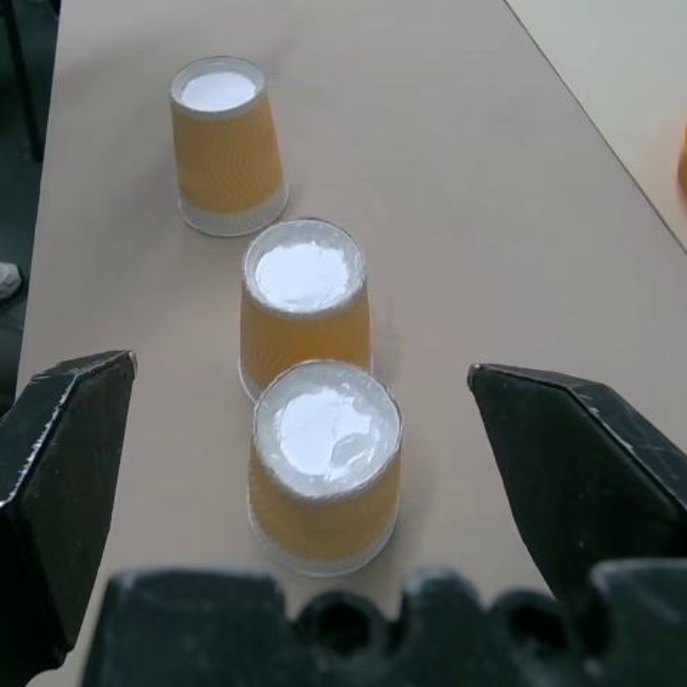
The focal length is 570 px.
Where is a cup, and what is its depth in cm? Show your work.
Position in the image: (232, 185)
Endpoints: (220, 58), (236, 235)
Span in pixels = √((236 - 220)² + (235 - 58)²) = 178 px
Physical span ≈ 10.1 cm
Depth = focal length · physical span / span in pixels = 570 · 10.1 / 178 = 32.3 cm
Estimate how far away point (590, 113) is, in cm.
42.0
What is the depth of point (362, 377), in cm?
21.0
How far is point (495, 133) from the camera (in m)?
0.410
